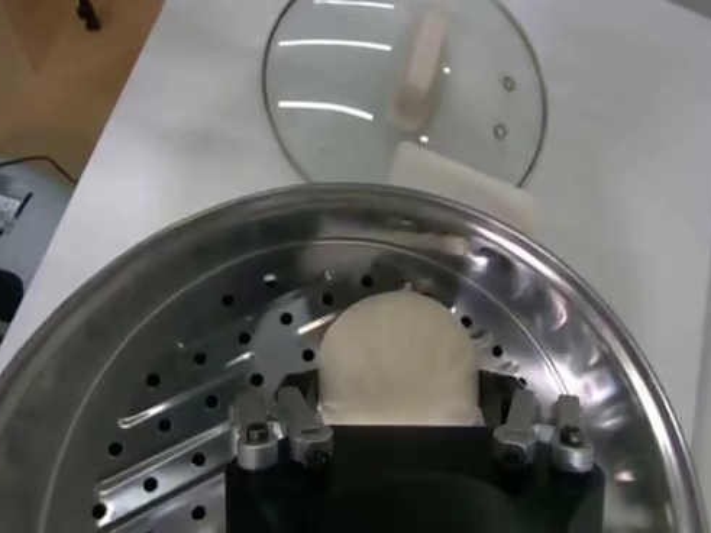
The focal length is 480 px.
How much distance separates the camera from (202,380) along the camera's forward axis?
250 millimetres

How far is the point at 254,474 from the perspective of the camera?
0.465ft

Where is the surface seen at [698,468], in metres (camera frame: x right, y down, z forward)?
(0.323, 0.190, 0.428)

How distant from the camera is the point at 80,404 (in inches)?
8.94

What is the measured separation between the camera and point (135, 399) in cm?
24.4

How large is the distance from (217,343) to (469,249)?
140 mm

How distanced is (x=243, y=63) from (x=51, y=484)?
372 mm

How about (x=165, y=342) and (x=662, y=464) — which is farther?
(x=165, y=342)

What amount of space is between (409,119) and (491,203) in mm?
215

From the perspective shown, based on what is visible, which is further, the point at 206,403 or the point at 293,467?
the point at 206,403

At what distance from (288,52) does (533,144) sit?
256mm

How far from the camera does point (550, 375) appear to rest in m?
0.256

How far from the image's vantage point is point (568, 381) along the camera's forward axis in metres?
0.245

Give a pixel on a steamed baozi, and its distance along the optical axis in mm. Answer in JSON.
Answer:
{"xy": [390, 362], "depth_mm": 217}

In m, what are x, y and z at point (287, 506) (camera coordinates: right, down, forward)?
(-0.018, 0.065, 0.129)

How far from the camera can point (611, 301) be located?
17.66 inches

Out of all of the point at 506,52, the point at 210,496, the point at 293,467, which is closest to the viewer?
the point at 293,467

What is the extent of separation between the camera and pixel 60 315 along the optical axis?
18.0cm
